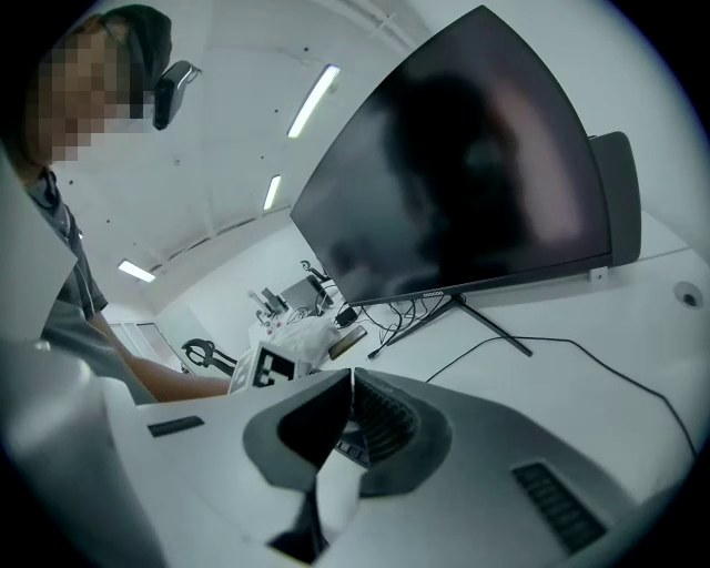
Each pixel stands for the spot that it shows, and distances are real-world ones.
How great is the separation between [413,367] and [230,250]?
4.646 metres

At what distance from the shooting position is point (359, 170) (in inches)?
10.48

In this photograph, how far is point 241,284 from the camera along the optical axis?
351.9 cm

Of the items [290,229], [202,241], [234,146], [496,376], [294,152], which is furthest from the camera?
[290,229]

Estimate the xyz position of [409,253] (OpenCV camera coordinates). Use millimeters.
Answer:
(103, -58, 306)

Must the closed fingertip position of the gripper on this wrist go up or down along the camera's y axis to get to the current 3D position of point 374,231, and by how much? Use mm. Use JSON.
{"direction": "up", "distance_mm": 160}

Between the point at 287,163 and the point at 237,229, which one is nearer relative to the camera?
the point at 287,163

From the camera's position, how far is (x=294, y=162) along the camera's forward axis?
312.2cm

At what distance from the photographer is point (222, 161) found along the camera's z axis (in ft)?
6.323

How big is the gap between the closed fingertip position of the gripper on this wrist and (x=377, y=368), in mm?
334

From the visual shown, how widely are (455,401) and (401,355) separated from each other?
13.96 inches

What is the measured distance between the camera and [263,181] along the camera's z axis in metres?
3.139

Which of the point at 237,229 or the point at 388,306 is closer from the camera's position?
the point at 388,306

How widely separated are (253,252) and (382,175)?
176.76 inches

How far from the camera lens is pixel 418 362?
0.334 m

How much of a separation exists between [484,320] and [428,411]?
33.1cm

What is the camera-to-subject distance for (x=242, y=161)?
7.352ft

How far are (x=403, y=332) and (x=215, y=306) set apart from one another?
4221 millimetres

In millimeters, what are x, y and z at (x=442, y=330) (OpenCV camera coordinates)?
(207, 110, 367)

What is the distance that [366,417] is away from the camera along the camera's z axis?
0.087 m

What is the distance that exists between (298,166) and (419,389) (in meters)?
4.509

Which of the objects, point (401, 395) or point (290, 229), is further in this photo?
point (290, 229)

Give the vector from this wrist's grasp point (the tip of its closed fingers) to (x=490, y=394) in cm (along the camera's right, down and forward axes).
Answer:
(21.5, 11.6, 8.1)

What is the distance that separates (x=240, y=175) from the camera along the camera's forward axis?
2518 mm

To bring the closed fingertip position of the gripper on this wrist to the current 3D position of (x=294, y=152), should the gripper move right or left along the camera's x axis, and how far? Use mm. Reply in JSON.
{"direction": "left", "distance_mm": 1249}

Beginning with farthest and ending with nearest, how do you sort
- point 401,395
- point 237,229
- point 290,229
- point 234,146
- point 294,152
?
point 290,229, point 237,229, point 294,152, point 234,146, point 401,395

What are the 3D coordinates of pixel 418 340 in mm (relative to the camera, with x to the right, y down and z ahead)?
(158, 139, 392)
